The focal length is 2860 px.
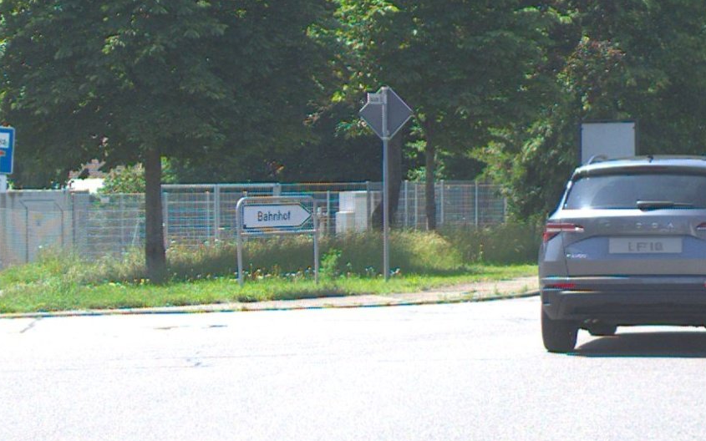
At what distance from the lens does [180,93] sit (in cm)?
4572

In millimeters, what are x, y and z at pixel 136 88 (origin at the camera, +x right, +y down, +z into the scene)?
(-3465, -2101, 45777)

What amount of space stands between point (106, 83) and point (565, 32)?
31.2 ft

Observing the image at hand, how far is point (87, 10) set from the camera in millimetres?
45208

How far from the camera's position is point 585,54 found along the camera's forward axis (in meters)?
59.9

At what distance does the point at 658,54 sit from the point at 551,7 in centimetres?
1801

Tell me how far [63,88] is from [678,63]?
86.8ft

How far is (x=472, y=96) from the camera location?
50175 millimetres

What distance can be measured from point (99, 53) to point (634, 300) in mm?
24901

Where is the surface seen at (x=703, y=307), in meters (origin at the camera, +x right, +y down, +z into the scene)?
(2.71, 0.67, 22.22)

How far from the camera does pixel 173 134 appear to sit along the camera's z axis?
45.0m

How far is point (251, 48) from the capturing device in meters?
46.2

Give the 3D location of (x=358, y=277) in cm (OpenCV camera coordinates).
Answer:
(7, 79, 3995)

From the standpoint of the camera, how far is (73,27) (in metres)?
45.6

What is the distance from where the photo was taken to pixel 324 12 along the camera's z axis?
47255mm

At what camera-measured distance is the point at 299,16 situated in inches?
1847
